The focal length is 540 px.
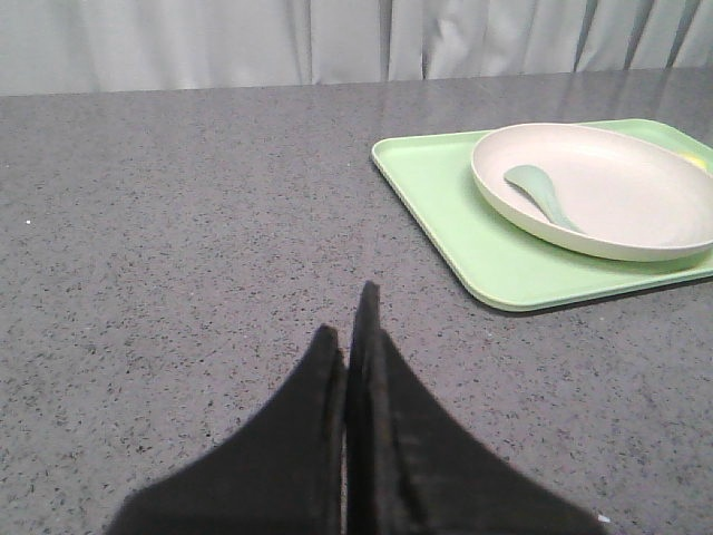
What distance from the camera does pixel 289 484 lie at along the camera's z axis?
63 millimetres

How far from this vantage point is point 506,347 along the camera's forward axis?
1.157 feet

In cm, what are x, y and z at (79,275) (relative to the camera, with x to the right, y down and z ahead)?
(-19.4, 2.3, 38.4)

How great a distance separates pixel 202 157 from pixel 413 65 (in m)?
0.362

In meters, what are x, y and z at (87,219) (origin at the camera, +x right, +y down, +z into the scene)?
(-0.216, -0.019, 0.441)

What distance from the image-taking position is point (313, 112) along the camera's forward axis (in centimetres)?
65.5

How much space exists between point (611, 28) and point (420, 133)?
42.3 centimetres

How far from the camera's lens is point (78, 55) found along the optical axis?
628mm

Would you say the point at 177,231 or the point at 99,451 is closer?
the point at 99,451

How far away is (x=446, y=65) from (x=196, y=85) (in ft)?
1.135

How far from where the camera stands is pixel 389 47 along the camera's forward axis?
2.421 ft

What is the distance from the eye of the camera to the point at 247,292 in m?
0.379

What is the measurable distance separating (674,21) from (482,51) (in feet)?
1.087

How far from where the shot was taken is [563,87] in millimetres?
783

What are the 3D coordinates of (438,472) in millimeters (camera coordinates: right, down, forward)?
(10, 28, 68)

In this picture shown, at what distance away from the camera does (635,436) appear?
0.304m

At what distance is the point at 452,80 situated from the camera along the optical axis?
78.0 centimetres

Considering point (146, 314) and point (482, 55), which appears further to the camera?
point (482, 55)

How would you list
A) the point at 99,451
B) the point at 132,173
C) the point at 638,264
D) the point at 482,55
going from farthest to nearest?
the point at 482,55 > the point at 132,173 > the point at 638,264 > the point at 99,451

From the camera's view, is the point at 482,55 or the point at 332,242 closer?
the point at 332,242

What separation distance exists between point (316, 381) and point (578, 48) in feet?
2.907

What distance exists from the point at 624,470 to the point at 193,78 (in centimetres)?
61.6

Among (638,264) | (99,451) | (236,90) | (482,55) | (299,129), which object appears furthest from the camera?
(482,55)
